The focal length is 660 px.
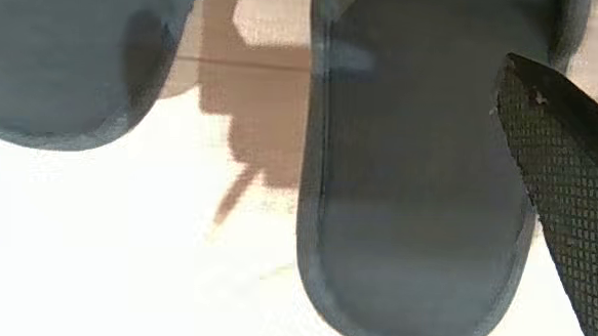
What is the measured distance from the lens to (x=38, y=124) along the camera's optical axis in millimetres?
202

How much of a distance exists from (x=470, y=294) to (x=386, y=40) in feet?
0.291

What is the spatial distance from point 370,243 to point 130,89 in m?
0.093

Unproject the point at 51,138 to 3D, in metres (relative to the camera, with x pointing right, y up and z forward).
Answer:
(-0.080, 0.009, 0.205)

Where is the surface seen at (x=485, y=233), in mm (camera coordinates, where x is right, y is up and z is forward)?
(60, -21, 234)

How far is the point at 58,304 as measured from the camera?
315mm

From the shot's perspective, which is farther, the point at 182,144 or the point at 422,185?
the point at 182,144

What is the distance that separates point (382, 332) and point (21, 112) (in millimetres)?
138

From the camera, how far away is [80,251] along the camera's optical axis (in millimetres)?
313

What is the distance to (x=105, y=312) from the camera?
32.1cm

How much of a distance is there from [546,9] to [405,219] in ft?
0.271

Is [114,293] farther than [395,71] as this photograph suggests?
Yes

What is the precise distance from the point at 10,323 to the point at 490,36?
25.0 centimetres

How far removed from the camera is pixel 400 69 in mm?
223

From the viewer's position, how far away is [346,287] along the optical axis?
227 millimetres

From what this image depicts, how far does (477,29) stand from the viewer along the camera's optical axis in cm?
22.4

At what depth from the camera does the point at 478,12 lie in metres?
0.223

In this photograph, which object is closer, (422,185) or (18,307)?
(422,185)

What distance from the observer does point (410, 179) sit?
22.8 cm

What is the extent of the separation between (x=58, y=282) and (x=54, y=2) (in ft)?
0.533

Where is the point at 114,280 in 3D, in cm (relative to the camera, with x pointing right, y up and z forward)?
(-9.0, -5.4, 31.9)
